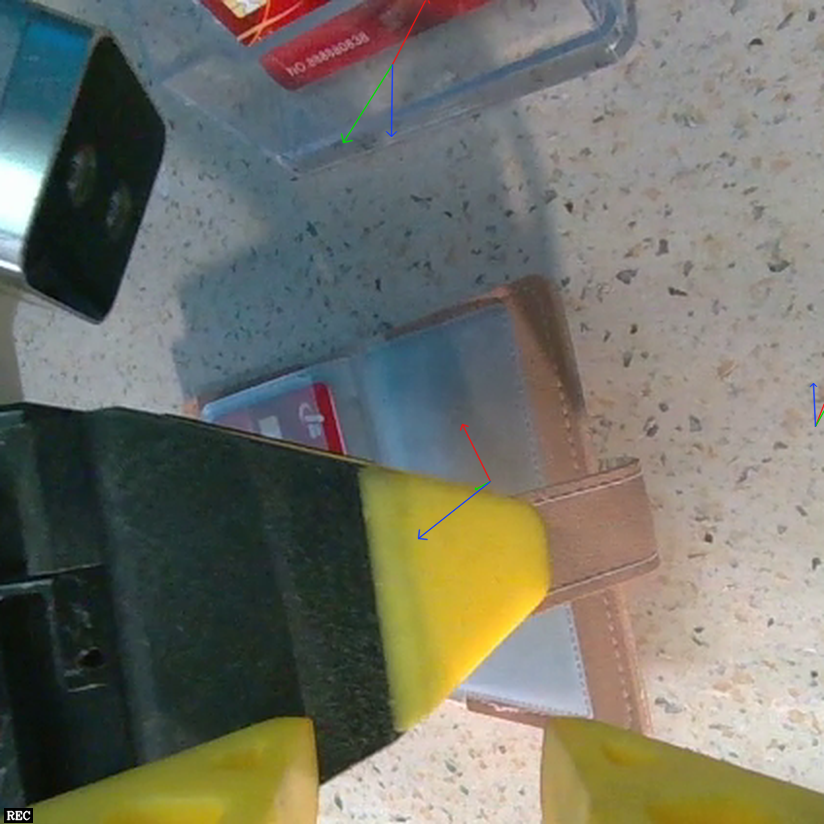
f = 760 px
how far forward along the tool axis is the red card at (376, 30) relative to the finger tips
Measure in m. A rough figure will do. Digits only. 0.15
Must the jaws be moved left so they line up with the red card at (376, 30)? Yep
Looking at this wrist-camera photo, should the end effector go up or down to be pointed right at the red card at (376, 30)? up
